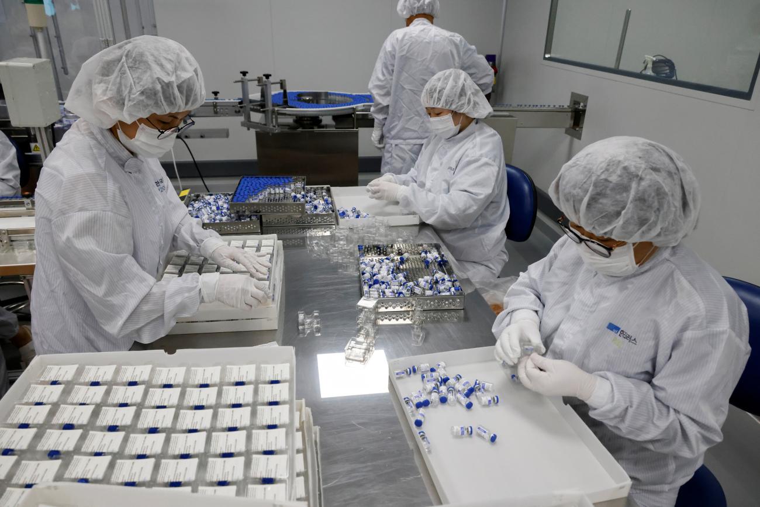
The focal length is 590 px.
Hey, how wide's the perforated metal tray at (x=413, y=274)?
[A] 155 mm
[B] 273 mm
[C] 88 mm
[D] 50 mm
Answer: B
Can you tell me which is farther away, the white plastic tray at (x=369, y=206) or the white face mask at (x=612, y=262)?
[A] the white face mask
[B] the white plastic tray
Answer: B
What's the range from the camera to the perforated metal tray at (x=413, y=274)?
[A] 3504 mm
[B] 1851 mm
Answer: B
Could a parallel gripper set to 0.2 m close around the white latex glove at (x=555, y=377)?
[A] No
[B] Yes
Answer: B
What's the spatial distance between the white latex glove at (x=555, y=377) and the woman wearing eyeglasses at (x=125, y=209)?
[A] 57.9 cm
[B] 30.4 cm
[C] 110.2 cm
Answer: C
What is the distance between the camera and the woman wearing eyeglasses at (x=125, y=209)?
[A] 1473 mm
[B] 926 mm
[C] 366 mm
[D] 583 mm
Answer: A
